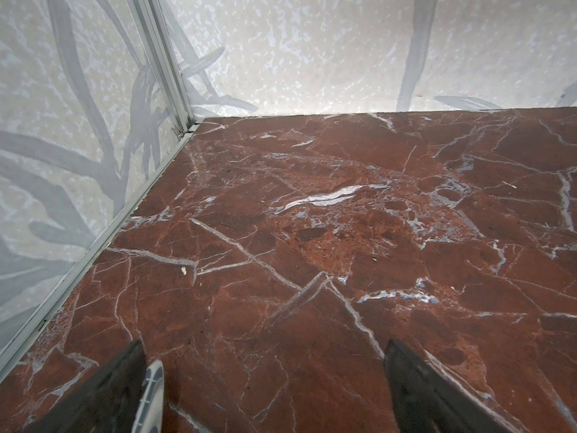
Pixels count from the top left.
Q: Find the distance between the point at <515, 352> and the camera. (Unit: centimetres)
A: Its depth is about 16.3 cm.
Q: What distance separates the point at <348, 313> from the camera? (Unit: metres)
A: I'd estimate 0.182 m.
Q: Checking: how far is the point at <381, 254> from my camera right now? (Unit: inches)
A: The point at <381, 254> sits about 8.4 in away.
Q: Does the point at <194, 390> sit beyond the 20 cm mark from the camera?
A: No.
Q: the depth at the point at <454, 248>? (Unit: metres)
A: Maybe 0.216 m.
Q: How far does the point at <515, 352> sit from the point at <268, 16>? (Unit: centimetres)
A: ~43.3 cm
